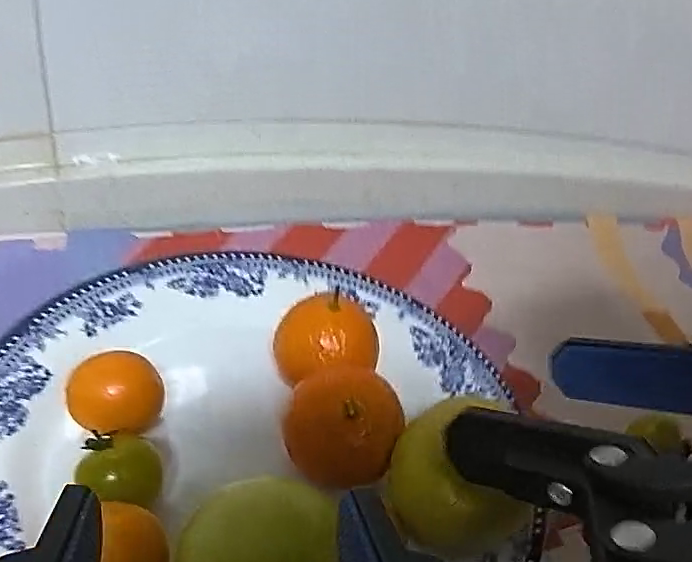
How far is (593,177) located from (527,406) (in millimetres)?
179

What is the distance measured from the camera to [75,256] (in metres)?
0.28

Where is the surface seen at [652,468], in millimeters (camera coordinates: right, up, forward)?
(58, -32, 100)

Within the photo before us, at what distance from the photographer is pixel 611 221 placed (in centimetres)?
38.0

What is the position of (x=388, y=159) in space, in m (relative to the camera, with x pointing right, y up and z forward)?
(0.024, 0.065, 0.329)

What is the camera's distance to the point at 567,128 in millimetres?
354

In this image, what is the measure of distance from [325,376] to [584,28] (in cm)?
25.7

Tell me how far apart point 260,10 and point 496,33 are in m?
0.13

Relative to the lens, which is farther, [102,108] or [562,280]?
[562,280]

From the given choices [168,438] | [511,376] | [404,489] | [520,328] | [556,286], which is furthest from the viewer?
[556,286]

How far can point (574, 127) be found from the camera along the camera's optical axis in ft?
1.17

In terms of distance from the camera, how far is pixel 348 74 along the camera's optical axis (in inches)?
11.90

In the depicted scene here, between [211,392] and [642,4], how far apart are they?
0.33 meters

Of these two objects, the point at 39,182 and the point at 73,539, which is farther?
the point at 39,182

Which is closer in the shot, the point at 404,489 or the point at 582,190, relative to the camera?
the point at 404,489

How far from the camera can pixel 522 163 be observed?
1.152 feet

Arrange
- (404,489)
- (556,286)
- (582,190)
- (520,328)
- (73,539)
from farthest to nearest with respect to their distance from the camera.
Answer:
(582,190), (556,286), (520,328), (404,489), (73,539)

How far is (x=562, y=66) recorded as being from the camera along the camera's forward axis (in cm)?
32.8

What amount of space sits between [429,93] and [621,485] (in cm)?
25.9

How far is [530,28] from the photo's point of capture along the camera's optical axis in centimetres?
30.9

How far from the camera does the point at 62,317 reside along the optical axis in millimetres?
238

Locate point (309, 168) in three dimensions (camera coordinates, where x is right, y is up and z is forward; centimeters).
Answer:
(-1.8, 5.8, 31.2)

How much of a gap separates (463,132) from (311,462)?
0.717 feet
